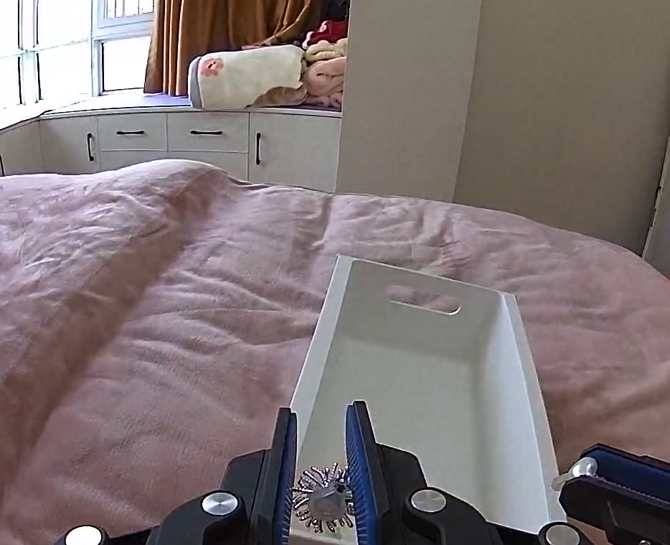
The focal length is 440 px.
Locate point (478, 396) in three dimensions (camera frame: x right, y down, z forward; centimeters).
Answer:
(14.6, 12.2, 41.7)

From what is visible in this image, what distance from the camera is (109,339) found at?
414 mm

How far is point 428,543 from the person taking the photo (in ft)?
0.224

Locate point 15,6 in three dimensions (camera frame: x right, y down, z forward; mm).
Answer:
(-1915, -1704, 1802)

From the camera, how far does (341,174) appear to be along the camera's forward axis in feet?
4.494

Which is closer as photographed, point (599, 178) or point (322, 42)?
point (599, 178)

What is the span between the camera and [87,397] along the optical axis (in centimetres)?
33.5

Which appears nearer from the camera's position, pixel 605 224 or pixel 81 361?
pixel 81 361

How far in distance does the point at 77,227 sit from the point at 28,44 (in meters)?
2.508

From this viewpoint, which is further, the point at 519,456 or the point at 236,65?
the point at 236,65

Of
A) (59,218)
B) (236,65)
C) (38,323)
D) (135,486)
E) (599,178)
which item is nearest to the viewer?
(135,486)

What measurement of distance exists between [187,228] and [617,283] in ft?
2.368

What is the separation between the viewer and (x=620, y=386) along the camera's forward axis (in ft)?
1.401

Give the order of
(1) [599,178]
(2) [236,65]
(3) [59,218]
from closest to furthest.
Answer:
1. (3) [59,218]
2. (1) [599,178]
3. (2) [236,65]

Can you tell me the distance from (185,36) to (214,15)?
0.595ft

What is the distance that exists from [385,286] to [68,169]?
1.898m

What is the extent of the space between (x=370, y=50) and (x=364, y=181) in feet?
1.359

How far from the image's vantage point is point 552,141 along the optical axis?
1.302 m

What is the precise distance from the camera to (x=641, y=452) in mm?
342

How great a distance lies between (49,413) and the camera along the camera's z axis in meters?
0.315

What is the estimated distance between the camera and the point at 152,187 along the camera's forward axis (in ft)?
2.240

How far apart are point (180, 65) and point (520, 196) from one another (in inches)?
63.33

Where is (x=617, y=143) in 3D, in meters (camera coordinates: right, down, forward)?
(0.994, -0.469, 1.272)
